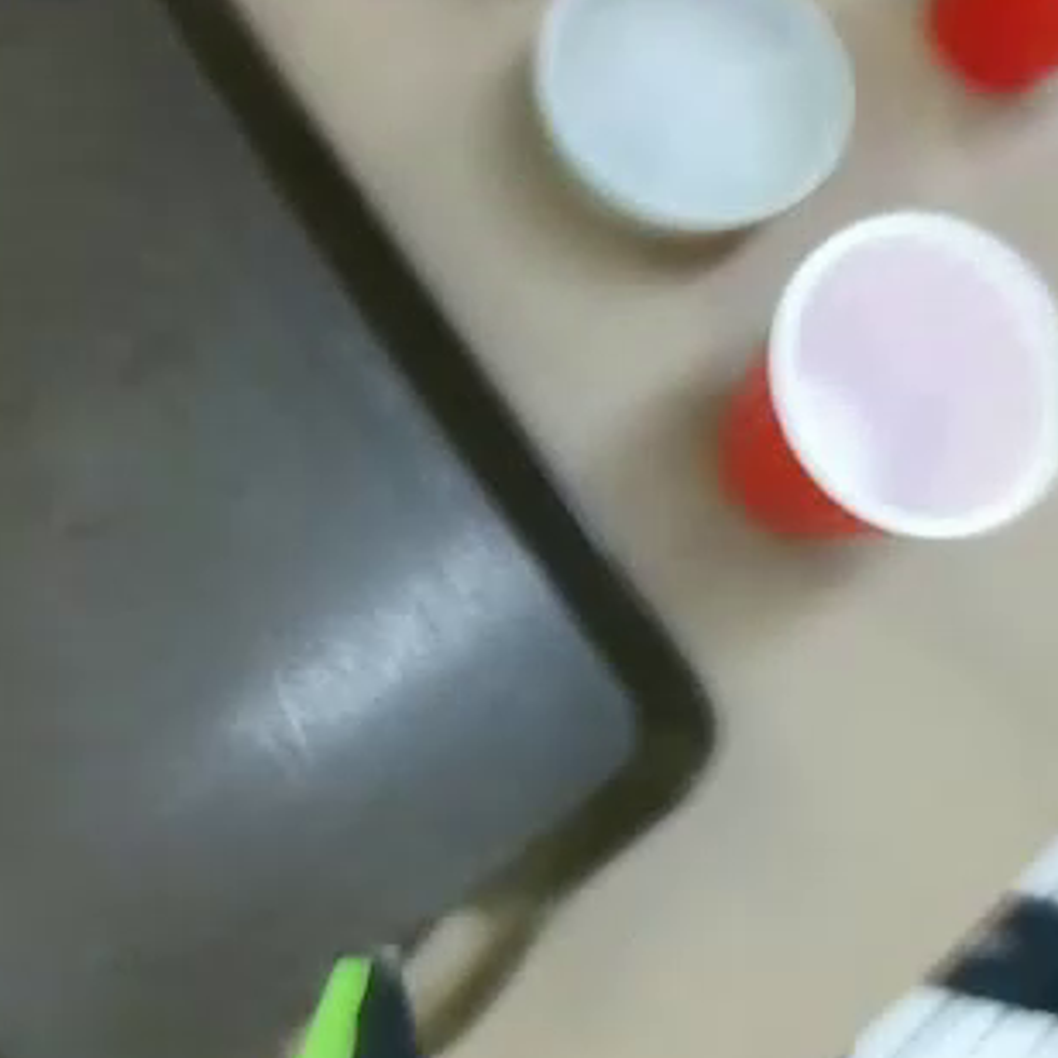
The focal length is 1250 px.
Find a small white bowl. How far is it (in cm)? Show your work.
Location: (695, 70)
Edges: (537, 85), (853, 85)
Size in the image = 853 − 537 = 316 px
Real size ≈ 12.0 cm
Distance from the camera = focal length × real size ÷ size in the image = 1250 × 12.0 ÷ 316 = 47.5 cm
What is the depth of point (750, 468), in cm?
41.7
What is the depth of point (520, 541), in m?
0.422
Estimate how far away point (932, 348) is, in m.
0.412
